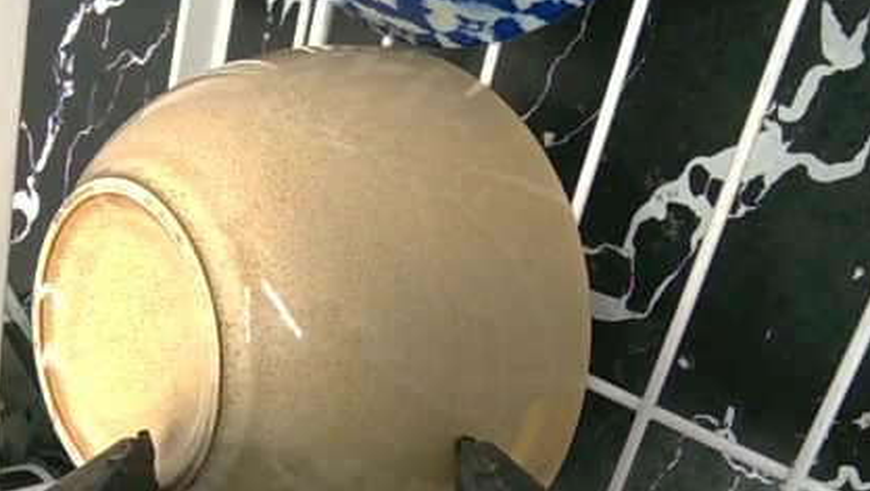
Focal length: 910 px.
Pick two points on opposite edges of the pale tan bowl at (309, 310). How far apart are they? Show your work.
Actual size: about 10.4 cm
Edges: (37, 334), (587, 300)
Apparent size = sqrt((587 - 37)^2 + (334 - 300)^2) = 551 px
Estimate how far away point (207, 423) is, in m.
0.145
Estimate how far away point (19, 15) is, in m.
0.186
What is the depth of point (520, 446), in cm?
16.0
